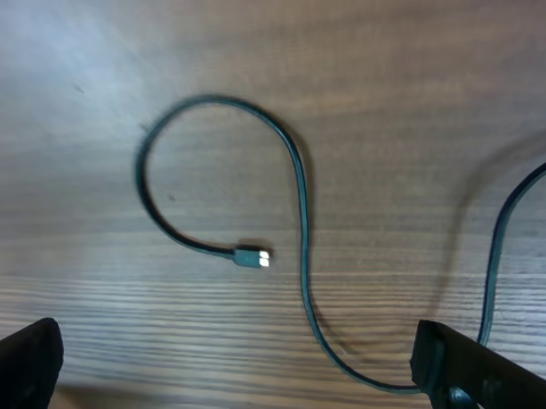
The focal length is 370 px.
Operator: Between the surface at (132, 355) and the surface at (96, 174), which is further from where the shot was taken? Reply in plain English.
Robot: Between the surface at (96, 174) and the surface at (132, 355), the greater distance from the camera belongs to the surface at (132, 355).
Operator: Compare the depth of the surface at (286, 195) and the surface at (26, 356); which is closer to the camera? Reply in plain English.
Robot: In the depth comparison of the surface at (286, 195) and the surface at (26, 356), the closer one is the surface at (26, 356).
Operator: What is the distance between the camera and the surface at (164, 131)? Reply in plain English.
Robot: Judging by eye, the surface at (164, 131) is 0.269m from the camera.
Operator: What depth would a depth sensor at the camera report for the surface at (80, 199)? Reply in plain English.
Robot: The surface at (80, 199) appears at a camera distance of 0.299m.
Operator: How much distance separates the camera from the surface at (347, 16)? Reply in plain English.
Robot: In this image, the depth of the surface at (347, 16) is roughly 0.227m.
